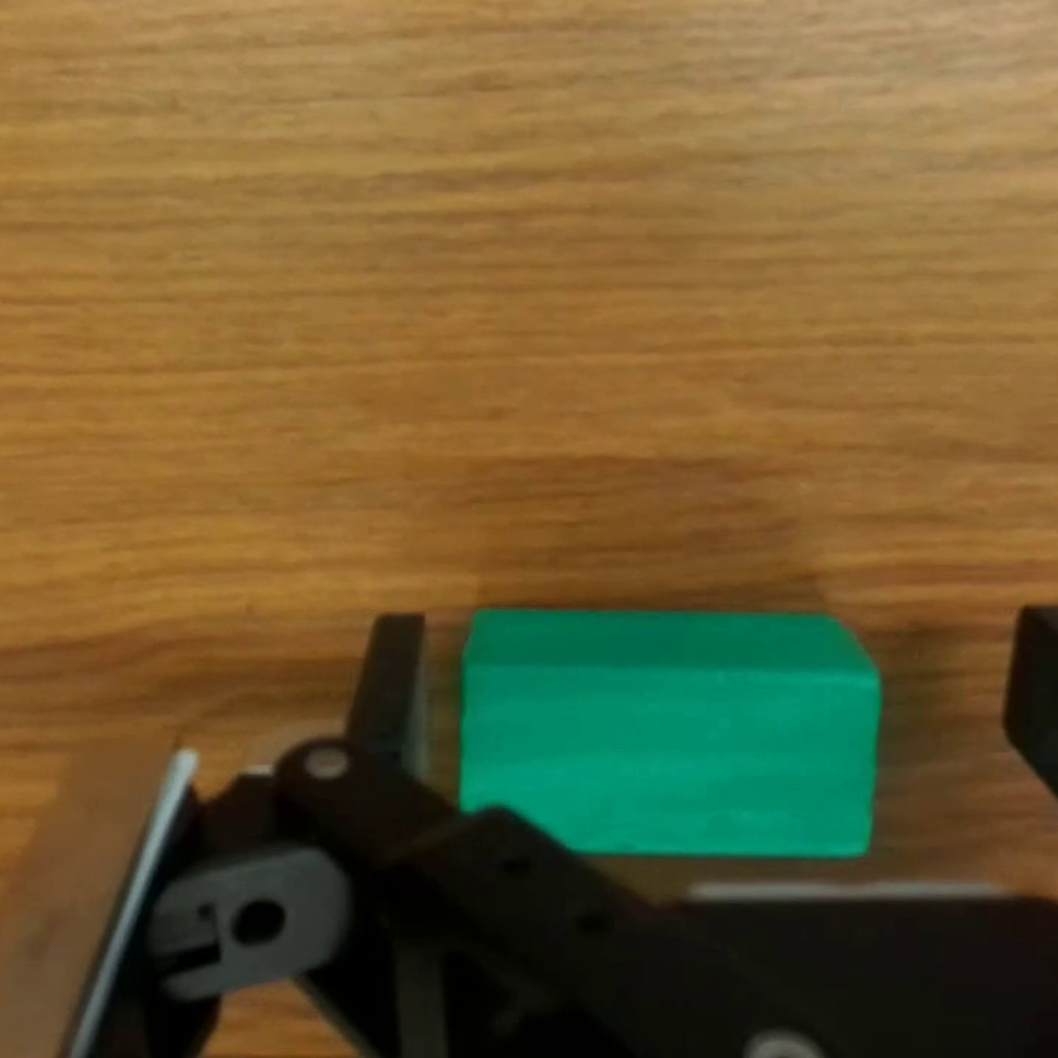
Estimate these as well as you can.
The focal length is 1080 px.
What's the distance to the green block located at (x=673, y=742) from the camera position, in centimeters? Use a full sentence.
The green block located at (x=673, y=742) appears at a camera distance of 16.0 centimeters.
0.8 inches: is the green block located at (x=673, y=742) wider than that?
Yes.
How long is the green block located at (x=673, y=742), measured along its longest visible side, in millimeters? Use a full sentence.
The overall length of the green block located at (x=673, y=742) works out to 61 millimeters.
